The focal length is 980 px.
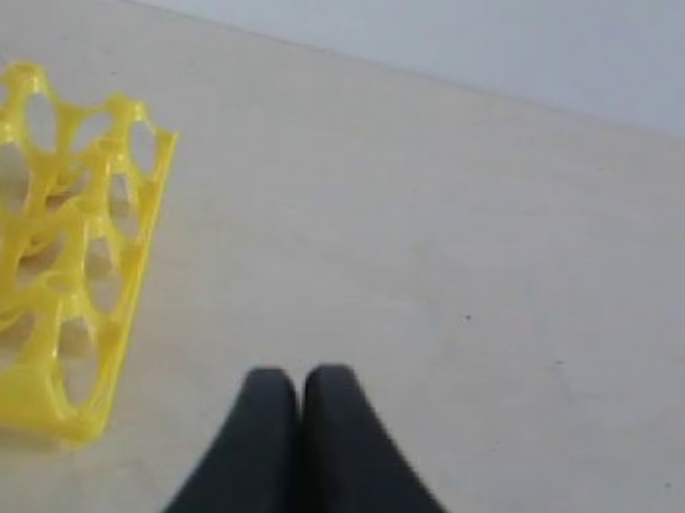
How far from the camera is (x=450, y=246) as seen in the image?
52.0cm

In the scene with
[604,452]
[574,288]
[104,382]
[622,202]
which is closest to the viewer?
[104,382]

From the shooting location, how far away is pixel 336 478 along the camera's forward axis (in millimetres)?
92

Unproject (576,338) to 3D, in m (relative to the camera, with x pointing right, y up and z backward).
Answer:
(0.112, -0.039, -0.484)

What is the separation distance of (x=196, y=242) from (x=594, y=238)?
0.241 m

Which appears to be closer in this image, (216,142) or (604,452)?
(604,452)

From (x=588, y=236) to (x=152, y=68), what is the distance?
276 millimetres

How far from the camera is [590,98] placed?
2.291 feet

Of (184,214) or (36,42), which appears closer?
(184,214)

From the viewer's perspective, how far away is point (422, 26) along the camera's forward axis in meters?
0.665

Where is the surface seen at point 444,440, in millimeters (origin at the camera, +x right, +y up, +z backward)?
(40, -72, -399)

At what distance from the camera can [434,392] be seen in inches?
16.57

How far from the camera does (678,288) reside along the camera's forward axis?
21.77 inches

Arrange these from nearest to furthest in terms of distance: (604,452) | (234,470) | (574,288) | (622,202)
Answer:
1. (234,470)
2. (604,452)
3. (574,288)
4. (622,202)

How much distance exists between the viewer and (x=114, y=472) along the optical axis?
339 mm

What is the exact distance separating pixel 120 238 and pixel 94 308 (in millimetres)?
53

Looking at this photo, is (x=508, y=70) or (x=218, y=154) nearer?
(x=218, y=154)

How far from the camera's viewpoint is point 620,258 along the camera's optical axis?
0.561 metres

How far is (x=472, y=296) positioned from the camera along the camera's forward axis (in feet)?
1.596

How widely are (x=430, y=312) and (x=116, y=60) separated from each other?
256 millimetres

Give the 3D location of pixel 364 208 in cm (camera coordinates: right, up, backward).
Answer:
(1.2, 2.6, -52.5)

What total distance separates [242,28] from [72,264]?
0.340 m

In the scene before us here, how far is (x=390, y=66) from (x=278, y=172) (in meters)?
0.190
